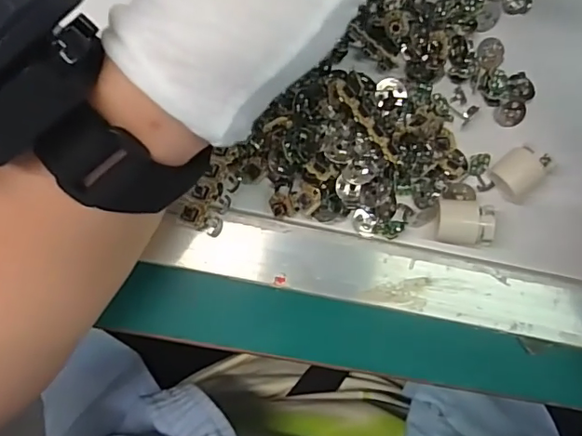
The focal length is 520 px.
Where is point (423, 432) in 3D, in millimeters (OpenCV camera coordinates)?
(70, 111, 281)

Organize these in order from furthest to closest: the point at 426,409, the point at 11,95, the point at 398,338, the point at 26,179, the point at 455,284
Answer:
1. the point at 398,338
2. the point at 426,409
3. the point at 455,284
4. the point at 26,179
5. the point at 11,95

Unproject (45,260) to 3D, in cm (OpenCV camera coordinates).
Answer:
(-7.7, 1.3, 17.3)

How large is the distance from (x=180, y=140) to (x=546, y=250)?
0.20 m

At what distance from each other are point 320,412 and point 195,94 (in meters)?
0.23

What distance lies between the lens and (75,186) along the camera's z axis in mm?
157

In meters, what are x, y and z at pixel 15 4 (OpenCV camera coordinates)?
(-0.065, -0.051, 0.124)

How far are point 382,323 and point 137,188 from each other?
283 mm

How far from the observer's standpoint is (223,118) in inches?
5.70

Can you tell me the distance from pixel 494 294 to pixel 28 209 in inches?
7.57

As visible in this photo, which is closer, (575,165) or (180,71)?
(180,71)

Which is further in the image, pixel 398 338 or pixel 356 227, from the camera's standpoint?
pixel 398 338

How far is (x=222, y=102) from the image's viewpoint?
14.2cm

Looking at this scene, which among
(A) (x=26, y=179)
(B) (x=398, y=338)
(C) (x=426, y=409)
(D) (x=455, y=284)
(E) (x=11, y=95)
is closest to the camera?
(E) (x=11, y=95)

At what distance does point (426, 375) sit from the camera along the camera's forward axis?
1.291 feet

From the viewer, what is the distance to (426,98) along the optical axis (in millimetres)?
253

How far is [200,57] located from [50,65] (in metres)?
0.04

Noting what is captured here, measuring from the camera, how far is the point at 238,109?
145 millimetres

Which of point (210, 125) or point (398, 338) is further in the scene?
point (398, 338)

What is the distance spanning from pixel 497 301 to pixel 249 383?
0.630 feet

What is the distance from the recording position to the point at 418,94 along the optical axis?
253 mm

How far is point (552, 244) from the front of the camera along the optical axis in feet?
0.86

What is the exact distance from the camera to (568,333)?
240 millimetres
